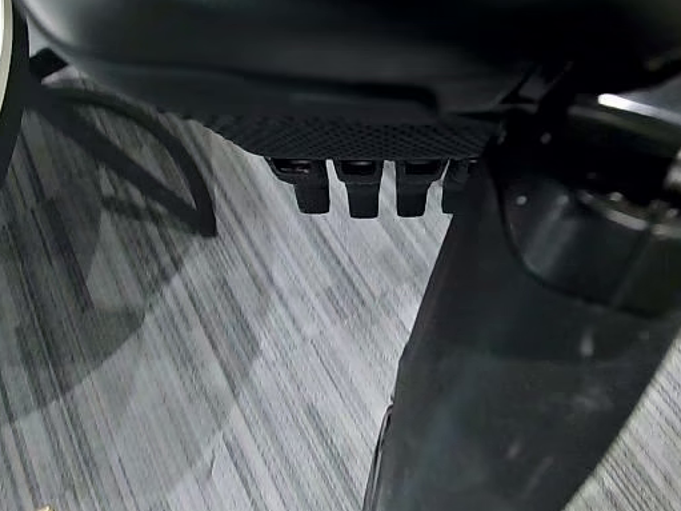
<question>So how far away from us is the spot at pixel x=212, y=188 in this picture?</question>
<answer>76.8 cm</answer>
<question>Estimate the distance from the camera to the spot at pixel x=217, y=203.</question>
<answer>75.6 cm</answer>
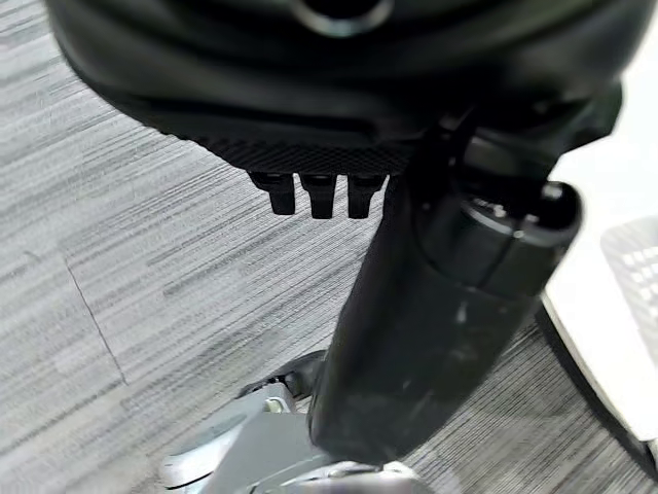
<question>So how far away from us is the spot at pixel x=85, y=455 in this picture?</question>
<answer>51.4 cm</answer>
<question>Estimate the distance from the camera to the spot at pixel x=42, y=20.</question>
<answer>73.8 cm</answer>
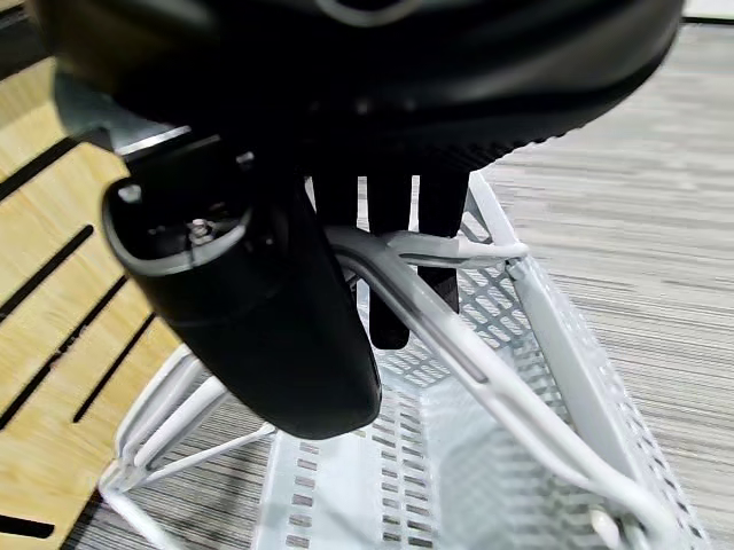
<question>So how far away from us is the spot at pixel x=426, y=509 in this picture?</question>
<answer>30.1 cm</answer>
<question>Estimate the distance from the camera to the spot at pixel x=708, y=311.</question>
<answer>71.6 cm</answer>
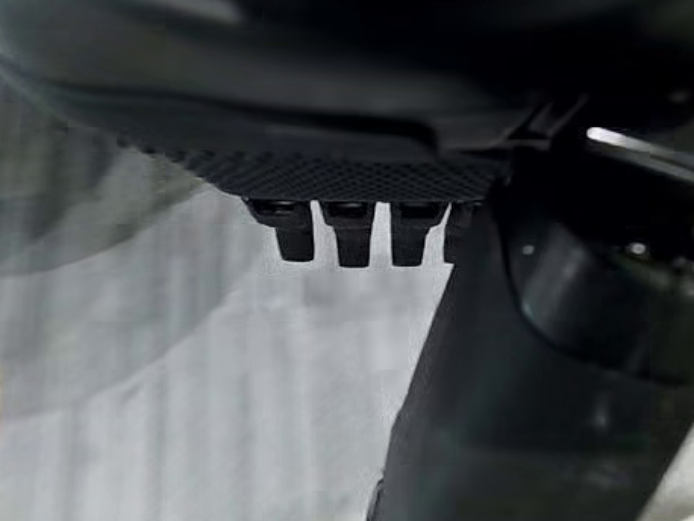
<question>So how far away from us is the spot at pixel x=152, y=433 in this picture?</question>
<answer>65.8 cm</answer>
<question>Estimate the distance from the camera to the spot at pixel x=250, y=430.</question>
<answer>63.1 cm</answer>
